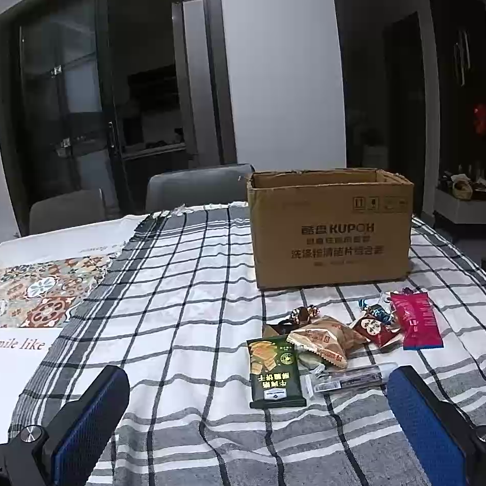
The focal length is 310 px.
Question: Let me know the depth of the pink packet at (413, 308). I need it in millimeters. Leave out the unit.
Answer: 336

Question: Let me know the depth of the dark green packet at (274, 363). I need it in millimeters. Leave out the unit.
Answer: 303

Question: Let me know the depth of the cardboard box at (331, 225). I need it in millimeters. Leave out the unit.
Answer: 408

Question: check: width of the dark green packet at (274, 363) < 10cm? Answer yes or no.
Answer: yes

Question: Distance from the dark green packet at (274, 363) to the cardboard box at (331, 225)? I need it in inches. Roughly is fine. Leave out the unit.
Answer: 8

